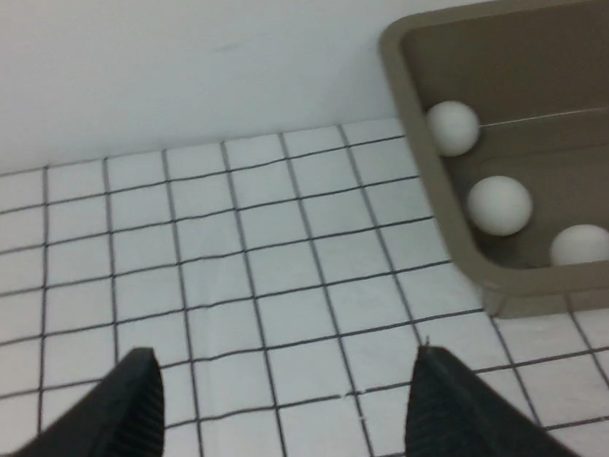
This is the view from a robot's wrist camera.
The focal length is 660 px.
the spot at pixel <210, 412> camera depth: 37.5 centimetres
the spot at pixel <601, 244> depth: 40.4 centimetres
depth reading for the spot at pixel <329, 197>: 47.7 centimetres
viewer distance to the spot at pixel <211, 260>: 44.3 centimetres
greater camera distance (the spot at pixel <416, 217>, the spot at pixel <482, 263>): the spot at pixel <416, 217>
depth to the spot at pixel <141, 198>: 47.8 centimetres
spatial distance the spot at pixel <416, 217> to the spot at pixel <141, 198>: 19.9 centimetres
